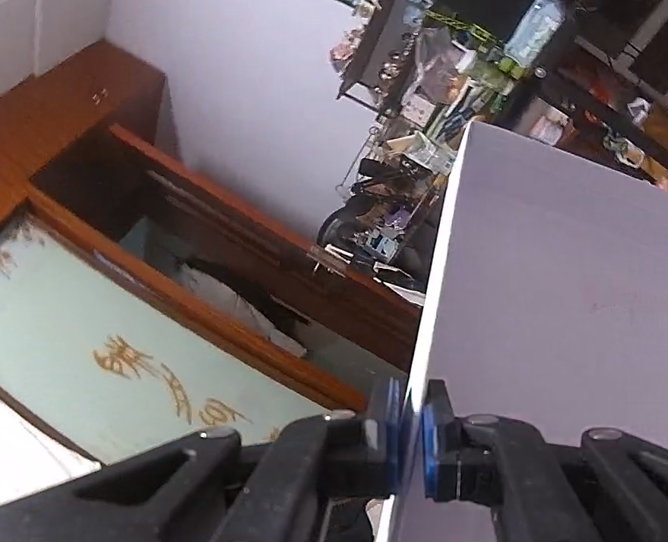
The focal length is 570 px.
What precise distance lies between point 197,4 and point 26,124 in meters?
0.95

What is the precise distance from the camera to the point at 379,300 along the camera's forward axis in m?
2.40

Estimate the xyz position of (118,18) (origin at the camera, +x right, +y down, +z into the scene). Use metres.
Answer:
(-1.157, -1.290, 2.592)

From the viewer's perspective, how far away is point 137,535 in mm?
61

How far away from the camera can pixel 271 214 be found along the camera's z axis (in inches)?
117.11

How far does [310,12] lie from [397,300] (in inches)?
48.67

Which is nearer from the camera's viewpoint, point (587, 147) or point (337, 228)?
point (587, 147)

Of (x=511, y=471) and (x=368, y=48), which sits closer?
(x=511, y=471)

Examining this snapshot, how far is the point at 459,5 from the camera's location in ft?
5.02

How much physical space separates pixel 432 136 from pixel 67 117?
64.64 inches

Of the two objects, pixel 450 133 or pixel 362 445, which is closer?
pixel 362 445

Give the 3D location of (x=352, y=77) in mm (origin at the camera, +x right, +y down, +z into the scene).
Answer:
(61, -784, 2201)

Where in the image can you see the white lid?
(625, 354)

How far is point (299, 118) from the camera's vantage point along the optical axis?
8.231ft

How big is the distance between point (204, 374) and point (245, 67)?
138.5 centimetres

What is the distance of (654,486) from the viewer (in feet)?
0.22

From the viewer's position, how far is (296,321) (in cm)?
343.5

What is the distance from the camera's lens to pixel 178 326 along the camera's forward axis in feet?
6.73
